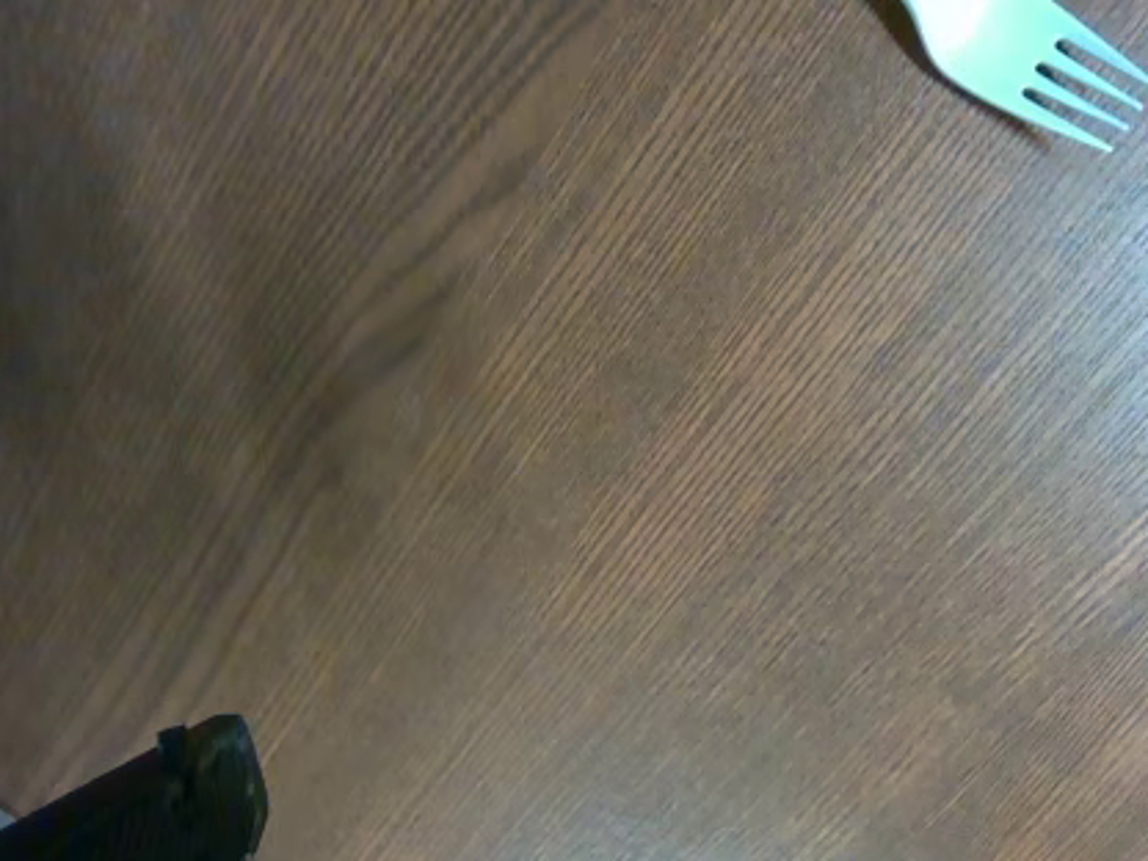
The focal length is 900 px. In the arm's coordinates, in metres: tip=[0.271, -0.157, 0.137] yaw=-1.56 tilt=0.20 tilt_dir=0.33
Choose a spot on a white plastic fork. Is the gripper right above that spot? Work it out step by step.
White plastic fork: at (997, 31)
Where the gripper would land: (731, 438)
Offset right in the image ≈ 0.060 m
Offset up in the image ≈ 0.098 m
Image right, in the arm's axes = (cos(yaw), sin(yaw)) = (cos(-1.56), sin(-1.56)) = (0.011, -1.000)
Image up, in the arm's axes = (-sin(yaw), cos(yaw)) = (1.000, 0.011)
Move = offset right × image right + offset up × image up = 0.060 × (0.011, -1.000) + 0.098 × (1.000, 0.011) = (0.099, -0.059) m
Target = tip + move = (0.271, -0.157) + (0.099, -0.059) = (0.370, -0.216) m
Distance to move = √(0.099² + (-0.059)²) = 0.115 m
Lined up (within 0.02 m)? 0.115 ≥ 0.02, so no
